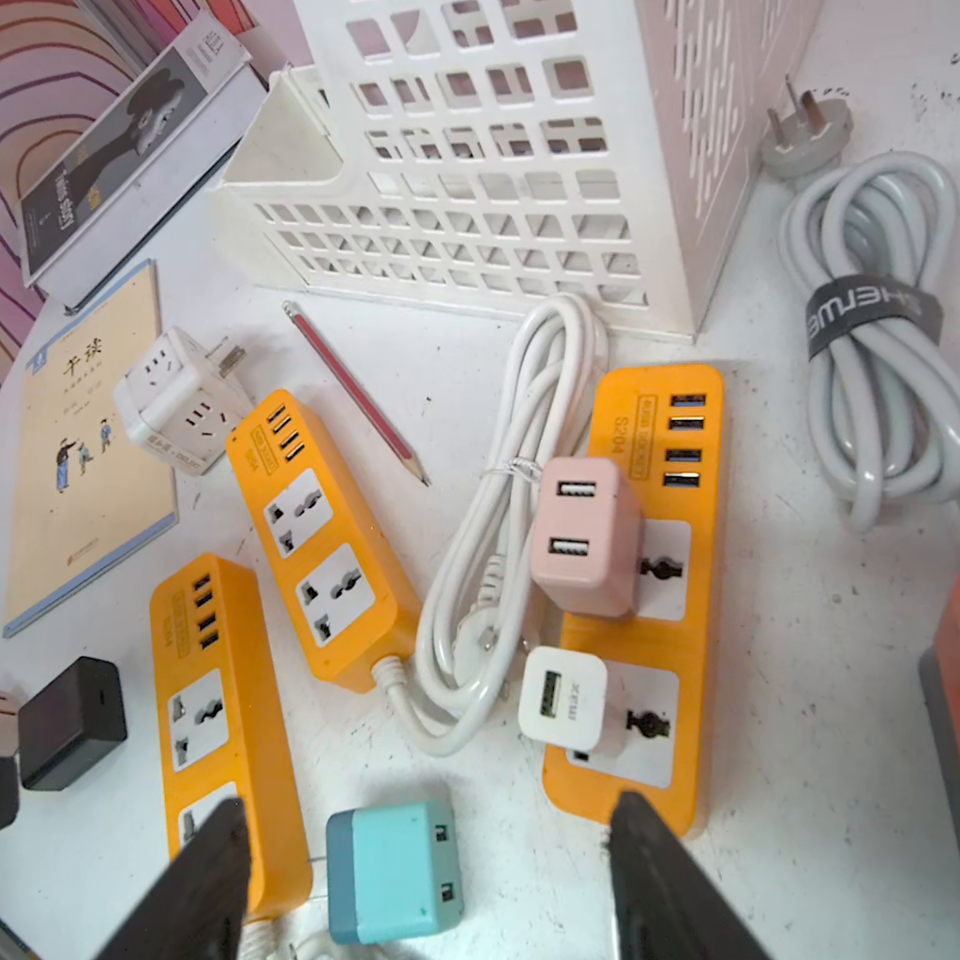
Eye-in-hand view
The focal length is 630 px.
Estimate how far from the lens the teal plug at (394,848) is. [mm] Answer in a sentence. The distance from the camera to the teal plug at (394,848) is 236 mm.
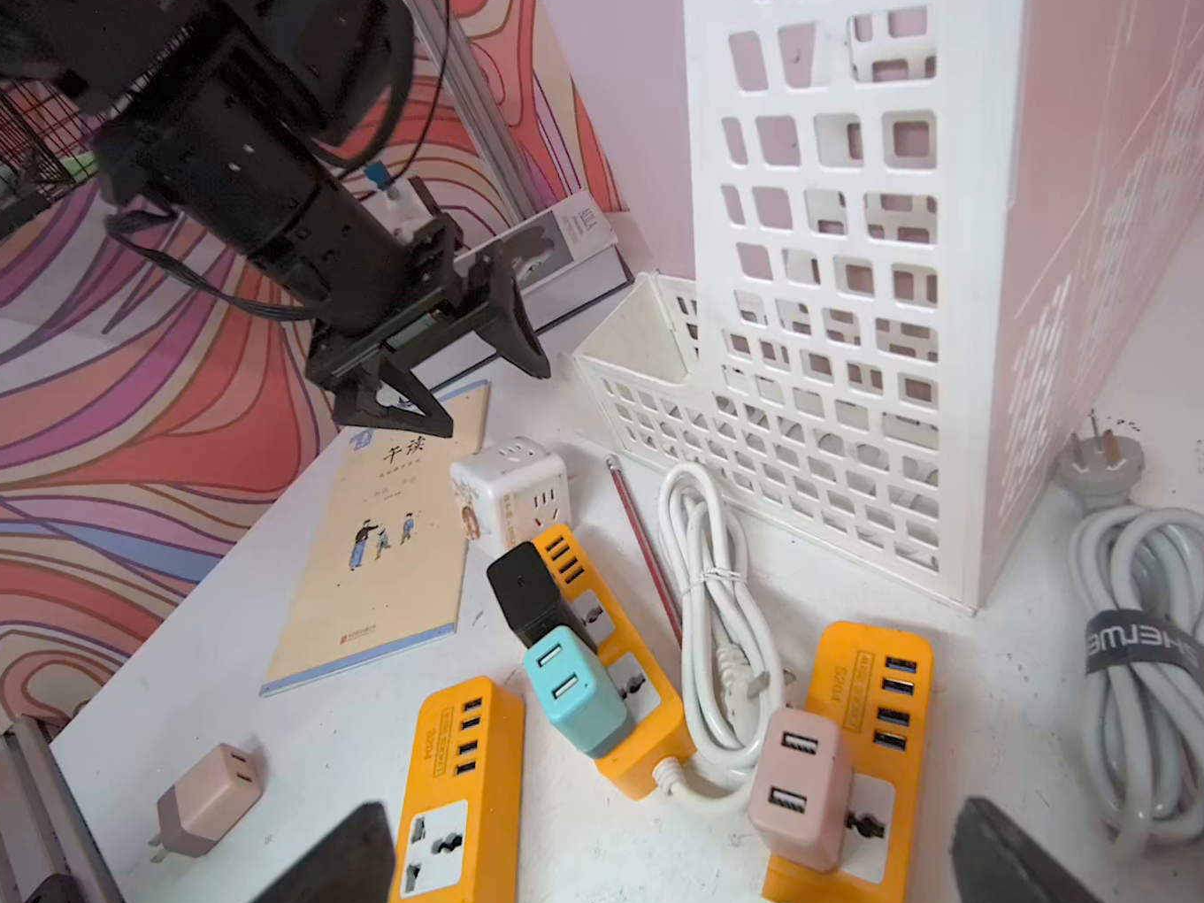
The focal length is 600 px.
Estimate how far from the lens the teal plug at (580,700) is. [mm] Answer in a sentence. The distance from the camera to the teal plug at (580,700) is 249 mm.
